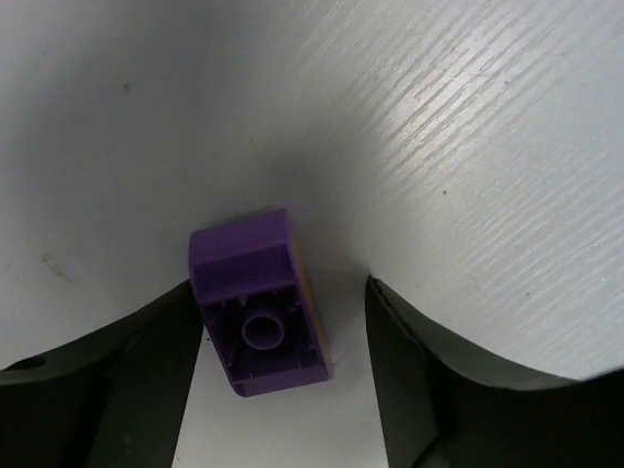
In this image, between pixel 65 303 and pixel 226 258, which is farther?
pixel 65 303

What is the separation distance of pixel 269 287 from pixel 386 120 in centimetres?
6.0

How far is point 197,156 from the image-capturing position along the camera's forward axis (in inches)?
5.21

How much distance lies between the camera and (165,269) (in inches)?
5.78

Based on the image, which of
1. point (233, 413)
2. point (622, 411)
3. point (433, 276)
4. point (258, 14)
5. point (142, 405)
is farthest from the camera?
point (233, 413)

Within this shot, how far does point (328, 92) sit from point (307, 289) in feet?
0.198

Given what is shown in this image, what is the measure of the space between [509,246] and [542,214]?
1.4cm

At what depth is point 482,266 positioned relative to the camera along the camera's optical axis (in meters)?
0.147

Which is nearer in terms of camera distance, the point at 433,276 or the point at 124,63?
the point at 124,63

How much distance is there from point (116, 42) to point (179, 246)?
6.4cm

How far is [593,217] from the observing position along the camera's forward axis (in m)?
0.140

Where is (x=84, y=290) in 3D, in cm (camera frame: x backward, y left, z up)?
(-15.0, 8.1, -2.0)

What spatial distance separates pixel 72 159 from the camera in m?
0.132

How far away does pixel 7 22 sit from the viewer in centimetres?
11.8

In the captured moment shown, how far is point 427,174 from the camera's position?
0.135 meters

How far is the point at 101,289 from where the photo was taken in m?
0.150

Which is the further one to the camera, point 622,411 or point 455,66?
point 455,66

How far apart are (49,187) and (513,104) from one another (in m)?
0.147

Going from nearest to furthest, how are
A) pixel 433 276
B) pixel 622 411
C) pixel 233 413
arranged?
pixel 622 411 < pixel 433 276 < pixel 233 413

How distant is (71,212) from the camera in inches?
5.47

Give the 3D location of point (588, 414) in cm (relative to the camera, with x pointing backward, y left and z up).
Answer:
(-3.9, -2.5, -1.6)

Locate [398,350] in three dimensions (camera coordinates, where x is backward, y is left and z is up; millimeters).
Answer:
(-94, -19, -26)
